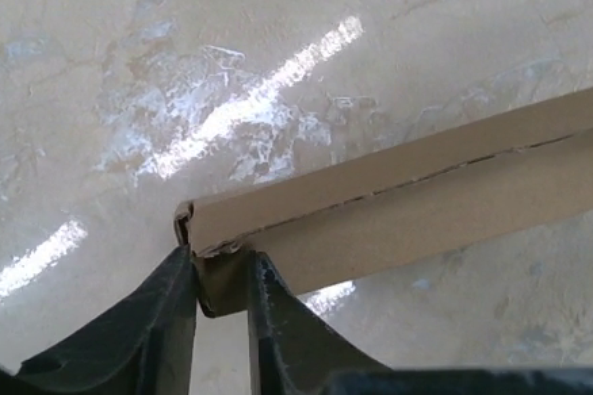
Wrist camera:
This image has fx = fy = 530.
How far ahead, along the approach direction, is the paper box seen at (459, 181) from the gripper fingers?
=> I'd say 21 millimeters.
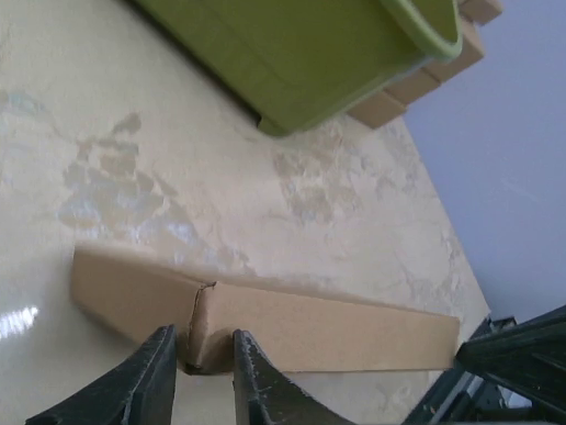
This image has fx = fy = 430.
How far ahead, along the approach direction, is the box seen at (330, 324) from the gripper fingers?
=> I'd say 25 millimeters.
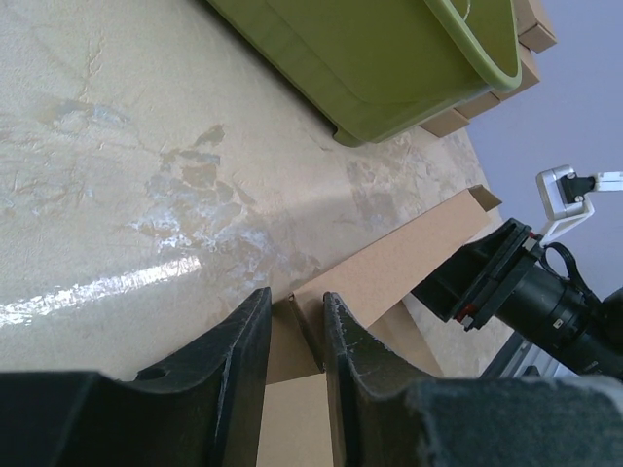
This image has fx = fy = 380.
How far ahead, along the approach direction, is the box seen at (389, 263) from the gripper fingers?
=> I'd say 35 millimeters.
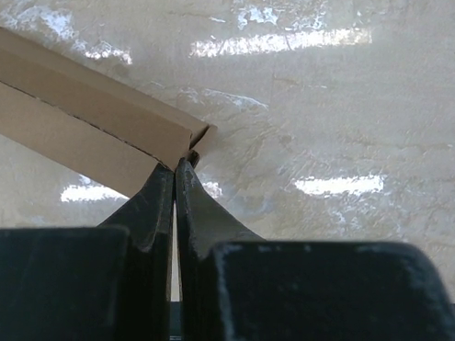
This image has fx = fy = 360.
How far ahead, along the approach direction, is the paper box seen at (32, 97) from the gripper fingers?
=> I'd say 30 millimeters.
